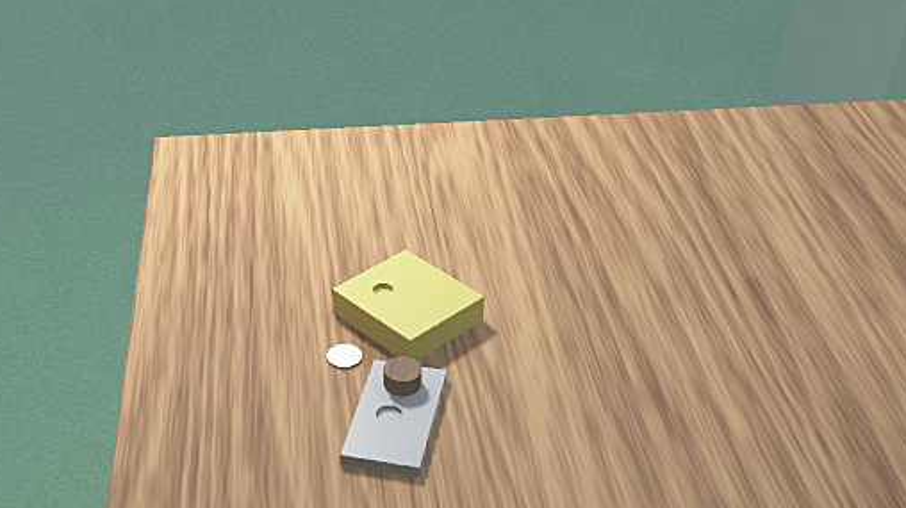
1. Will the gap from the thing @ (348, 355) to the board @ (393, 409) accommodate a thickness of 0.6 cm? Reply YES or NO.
YES
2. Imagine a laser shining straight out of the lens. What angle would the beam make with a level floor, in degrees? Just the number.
35
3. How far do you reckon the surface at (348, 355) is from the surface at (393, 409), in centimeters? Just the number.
6.4
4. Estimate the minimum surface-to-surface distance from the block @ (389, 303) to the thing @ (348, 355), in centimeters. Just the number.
1.5
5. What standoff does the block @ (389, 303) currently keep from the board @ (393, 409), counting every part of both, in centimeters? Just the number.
0.9
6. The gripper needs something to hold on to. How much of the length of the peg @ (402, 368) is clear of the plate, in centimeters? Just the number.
1.3
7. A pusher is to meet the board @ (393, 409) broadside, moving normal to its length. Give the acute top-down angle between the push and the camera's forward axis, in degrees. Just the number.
80
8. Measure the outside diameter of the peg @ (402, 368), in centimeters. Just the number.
2.5
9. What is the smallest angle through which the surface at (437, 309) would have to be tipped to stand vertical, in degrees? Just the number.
90
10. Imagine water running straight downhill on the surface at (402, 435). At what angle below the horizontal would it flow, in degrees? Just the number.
0
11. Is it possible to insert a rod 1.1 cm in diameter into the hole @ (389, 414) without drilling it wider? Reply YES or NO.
YES
